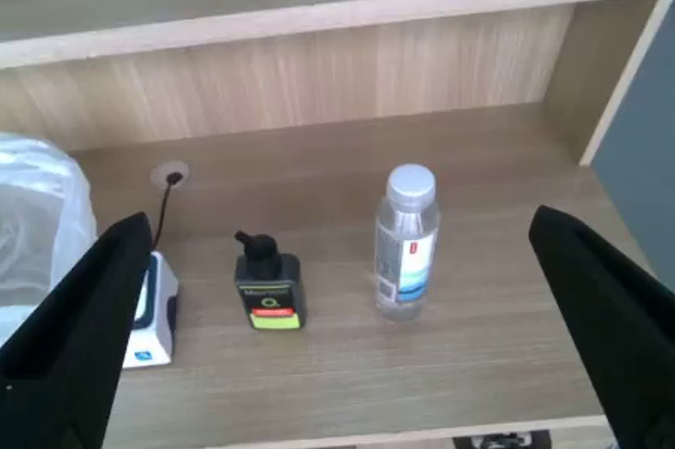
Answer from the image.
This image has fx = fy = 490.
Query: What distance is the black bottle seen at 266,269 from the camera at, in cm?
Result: Somewhere near 46.3 cm.
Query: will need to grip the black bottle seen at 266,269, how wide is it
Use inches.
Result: Close to 2.5 in.
